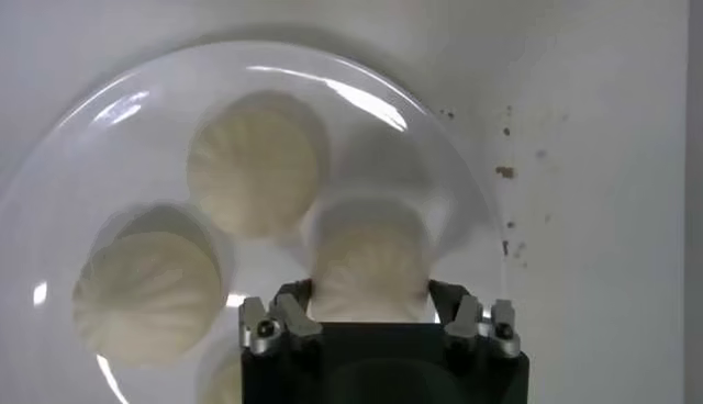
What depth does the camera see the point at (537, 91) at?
26.8 centimetres

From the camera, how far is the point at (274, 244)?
24.2 centimetres

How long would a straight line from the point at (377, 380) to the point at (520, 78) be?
23.9 centimetres

